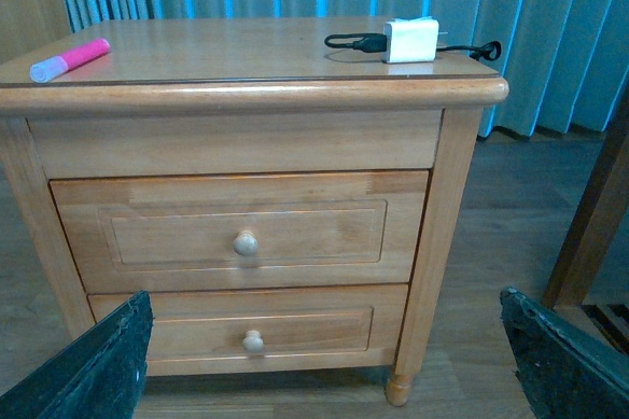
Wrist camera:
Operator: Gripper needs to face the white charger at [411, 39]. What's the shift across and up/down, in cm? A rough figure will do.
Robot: 11 cm to the right, 0 cm up
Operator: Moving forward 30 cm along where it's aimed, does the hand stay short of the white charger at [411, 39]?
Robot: yep
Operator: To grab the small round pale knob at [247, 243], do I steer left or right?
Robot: left
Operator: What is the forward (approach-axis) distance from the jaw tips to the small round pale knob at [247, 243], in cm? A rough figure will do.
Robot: about 29 cm
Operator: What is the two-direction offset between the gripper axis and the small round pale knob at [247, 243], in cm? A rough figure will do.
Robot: 5 cm to the left, 19 cm down
